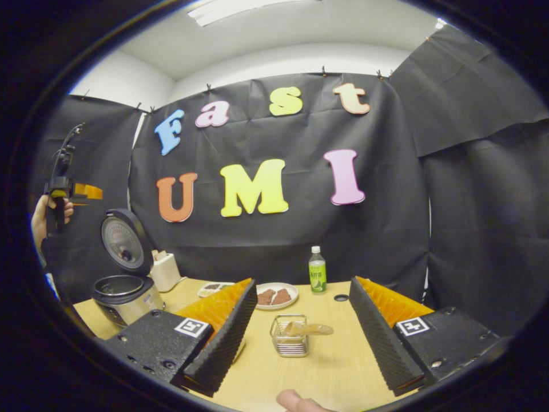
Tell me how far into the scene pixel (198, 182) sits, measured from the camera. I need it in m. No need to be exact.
It's roughly 0.98 m from the lens.

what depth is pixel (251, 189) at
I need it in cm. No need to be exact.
Roughly 94 cm from the viewpoint.

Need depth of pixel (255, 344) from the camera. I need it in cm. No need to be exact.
About 34 cm from the camera.

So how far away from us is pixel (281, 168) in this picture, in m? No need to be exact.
Around 0.92 m.

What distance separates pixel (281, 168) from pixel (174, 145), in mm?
Roughly 766 mm.

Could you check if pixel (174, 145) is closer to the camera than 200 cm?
Yep

